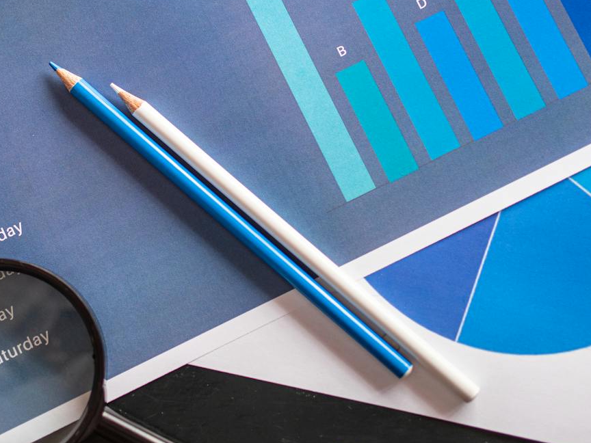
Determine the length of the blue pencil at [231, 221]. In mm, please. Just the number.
168
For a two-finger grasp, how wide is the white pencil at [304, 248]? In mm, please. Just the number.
7
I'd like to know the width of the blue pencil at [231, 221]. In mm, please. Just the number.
7
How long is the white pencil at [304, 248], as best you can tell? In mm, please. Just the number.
170
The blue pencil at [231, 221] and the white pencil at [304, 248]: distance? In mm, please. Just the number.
27
